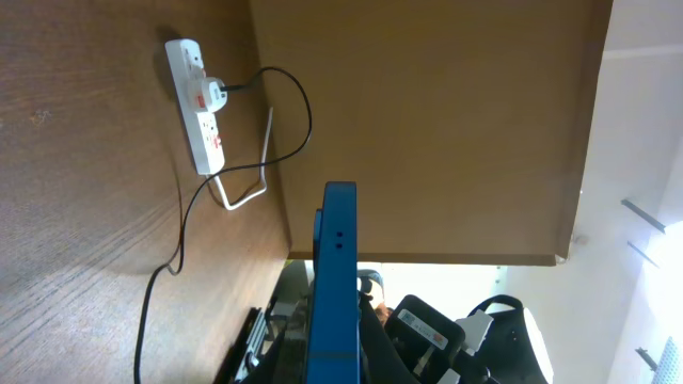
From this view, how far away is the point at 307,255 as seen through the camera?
107.1 cm

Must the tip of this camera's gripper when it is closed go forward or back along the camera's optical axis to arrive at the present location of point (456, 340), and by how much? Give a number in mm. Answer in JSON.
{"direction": "forward", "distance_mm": 104}

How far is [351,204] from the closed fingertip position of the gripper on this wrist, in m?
0.032

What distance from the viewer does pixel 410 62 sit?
2.681 feet

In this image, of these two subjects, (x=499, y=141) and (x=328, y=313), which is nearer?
(x=328, y=313)

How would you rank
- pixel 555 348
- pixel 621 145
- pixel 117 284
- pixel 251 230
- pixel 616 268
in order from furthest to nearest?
pixel 555 348 > pixel 616 268 > pixel 621 145 > pixel 251 230 > pixel 117 284

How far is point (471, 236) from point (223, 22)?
794 millimetres

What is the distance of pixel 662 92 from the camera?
2007 millimetres

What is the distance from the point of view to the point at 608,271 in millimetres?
2460

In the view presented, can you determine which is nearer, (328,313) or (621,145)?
(328,313)

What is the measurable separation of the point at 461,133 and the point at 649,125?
2.008 m

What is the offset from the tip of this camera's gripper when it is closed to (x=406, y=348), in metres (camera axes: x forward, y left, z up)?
(0.122, -0.041, -0.064)

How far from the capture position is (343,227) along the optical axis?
95 millimetres

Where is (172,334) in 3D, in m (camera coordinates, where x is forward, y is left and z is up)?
(0.478, 0.236, -0.197)

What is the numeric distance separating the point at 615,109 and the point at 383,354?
2659 mm

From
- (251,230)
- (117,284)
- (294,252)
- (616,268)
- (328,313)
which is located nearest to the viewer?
(328,313)

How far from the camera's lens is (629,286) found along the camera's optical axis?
2.469 metres

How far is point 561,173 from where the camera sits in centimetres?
85.2

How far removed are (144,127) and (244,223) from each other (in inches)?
13.13

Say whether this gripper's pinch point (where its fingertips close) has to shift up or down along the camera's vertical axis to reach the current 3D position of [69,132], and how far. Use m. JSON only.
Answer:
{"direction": "up", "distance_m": 0.093}

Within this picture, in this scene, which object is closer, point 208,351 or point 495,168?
point 208,351

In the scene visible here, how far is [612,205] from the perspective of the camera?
2.295 metres

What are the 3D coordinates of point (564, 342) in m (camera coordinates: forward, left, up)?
(2.727, -1.764, -1.194)

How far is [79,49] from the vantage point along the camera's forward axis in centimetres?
35.4

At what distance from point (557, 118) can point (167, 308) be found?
88.3cm

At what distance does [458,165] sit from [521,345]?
67.6cm

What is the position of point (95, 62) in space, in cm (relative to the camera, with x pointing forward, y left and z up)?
(37.2, 26.8, 14.2)
